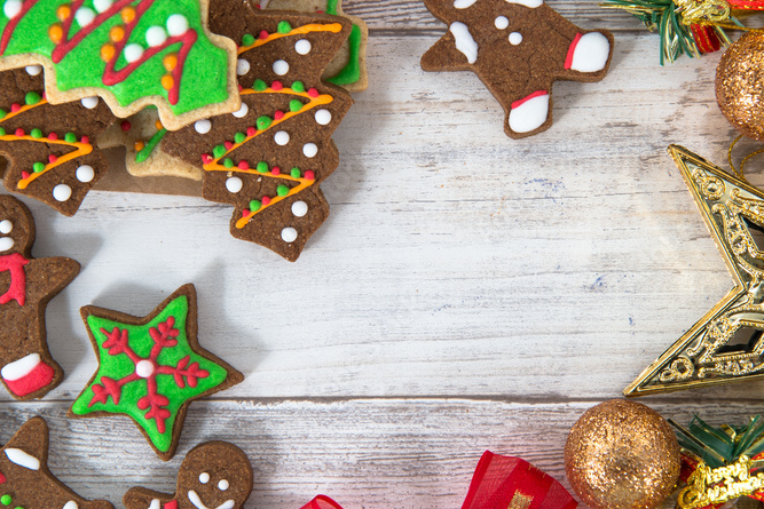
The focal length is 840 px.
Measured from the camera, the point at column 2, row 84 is 267 mm away.
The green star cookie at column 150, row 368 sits 283 mm from the camera.
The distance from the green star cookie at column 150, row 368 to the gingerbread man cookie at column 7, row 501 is 66 mm.
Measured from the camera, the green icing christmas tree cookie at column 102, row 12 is 257 mm away.
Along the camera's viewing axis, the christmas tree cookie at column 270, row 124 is 278 mm out.
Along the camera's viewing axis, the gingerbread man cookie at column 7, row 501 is 284 mm out.
